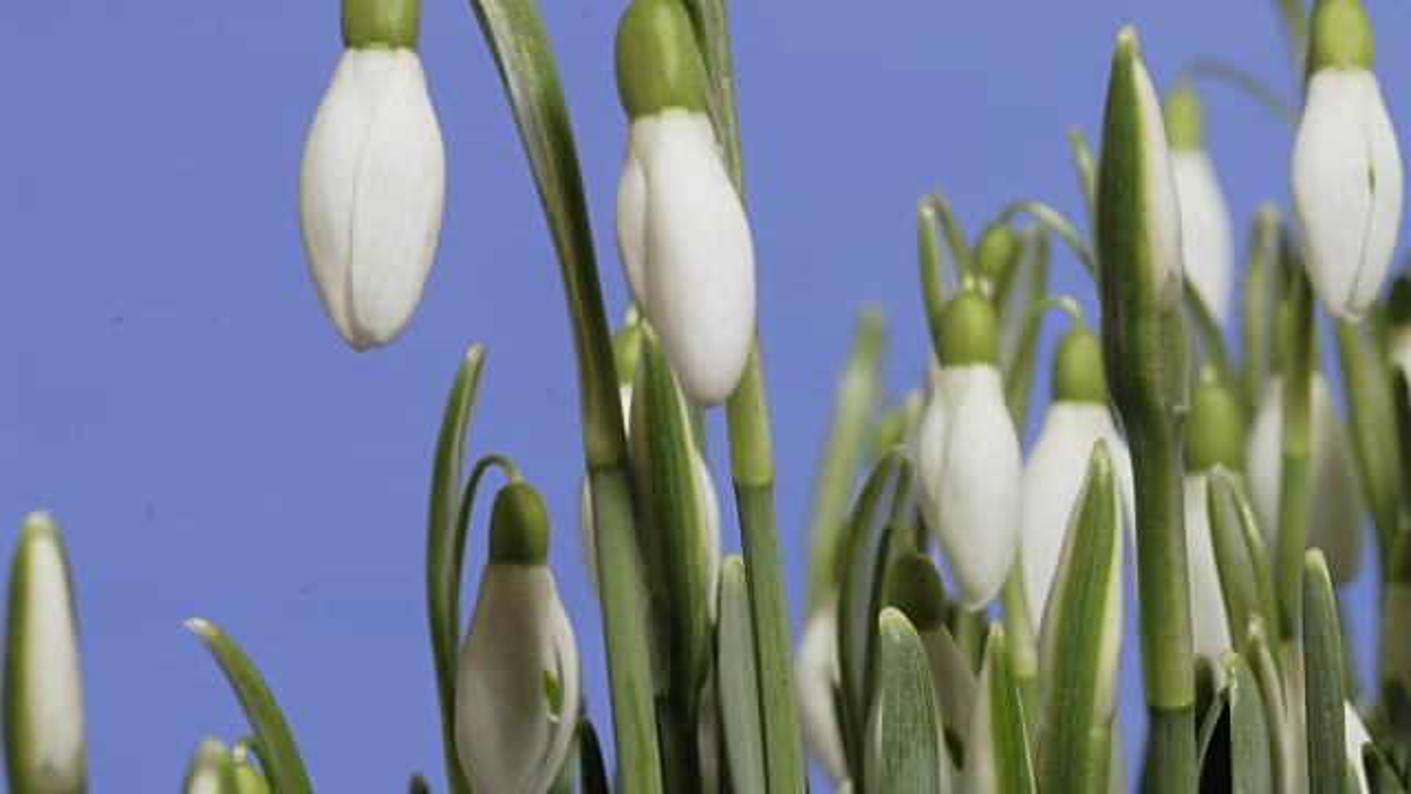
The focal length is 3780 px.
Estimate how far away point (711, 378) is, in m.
0.246
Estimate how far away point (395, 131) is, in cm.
25.1
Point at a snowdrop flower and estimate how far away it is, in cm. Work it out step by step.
Location: (971, 455)
Opposite edges: (964, 292), (977, 607)
Apparent size = √((977 - 964)² + (607 - 292)²) = 315 px
True size ≈ 2.4 cm
Depth = focal length · true size / apparent size = 3780 · 2.4 / 315 = 28.8 cm
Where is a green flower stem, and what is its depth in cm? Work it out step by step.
Location: (1293, 455)
Opposite edges: (1288, 636), (1301, 270)
Apparent size = √((1301 - 1288)² + (636 - 270)²) = 366 px
True size ≈ 3.1 cm
Depth = focal length · true size / apparent size = 3780 · 3.1 / 366 = 32.0 cm
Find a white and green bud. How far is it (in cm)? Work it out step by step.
Location: (1140, 248)
Opposite edges: (1127, 27), (1149, 424)
Apparent size = √((1149 - 1127)² + (424 - 27)²) = 398 px
True size ≈ 2.7 cm
Depth = focal length · true size / apparent size = 3780 · 2.7 / 398 = 25.6 cm
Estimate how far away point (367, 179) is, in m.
0.250
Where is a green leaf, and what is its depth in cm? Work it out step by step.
Location: (673, 528)
Opposite edges: (651, 329), (686, 757)
Apparent size = √((686 - 651)² + (757 - 329)²) = 429 px
True size ≈ 3.1 cm
Depth = focal length · true size / apparent size = 3780 · 3.1 / 429 = 27.3 cm
